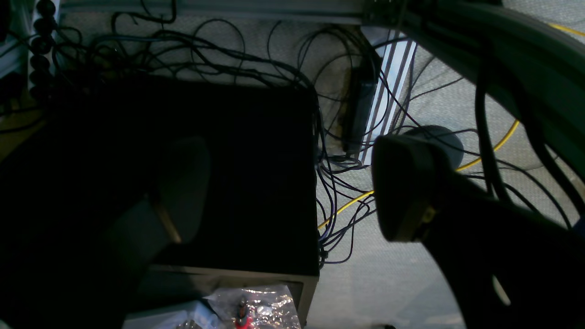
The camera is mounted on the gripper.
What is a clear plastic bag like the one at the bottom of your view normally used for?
It is used to hold small items together and keep them protected.
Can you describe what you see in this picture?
Two dark gripper fingers reach over a dim, cluttered area with a large black rectangular surface, many tangled dark cables, a yellow cable, metal bars and a clear plastic bag at the bottom.
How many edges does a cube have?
Twelve edges.
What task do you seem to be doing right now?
It isn't clear, as my gripper is open over a cluttered area and doesn't seem to be holding anything.
Is the distance from the camera to point (253, 58) greater than the distance to the point seen at (228, 173)?
yes
